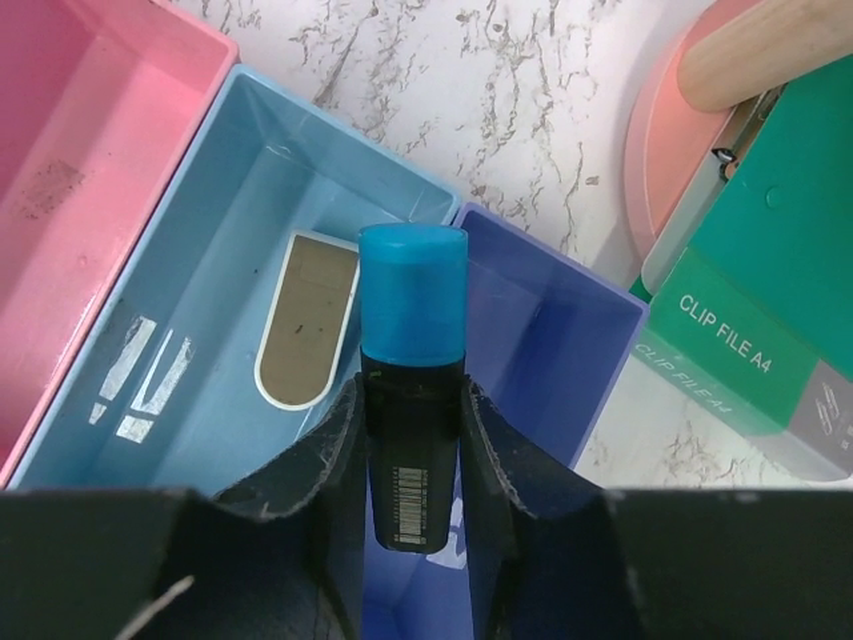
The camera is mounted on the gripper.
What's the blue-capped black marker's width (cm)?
2.3
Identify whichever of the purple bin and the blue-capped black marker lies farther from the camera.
purple bin
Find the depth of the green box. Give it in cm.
20.9
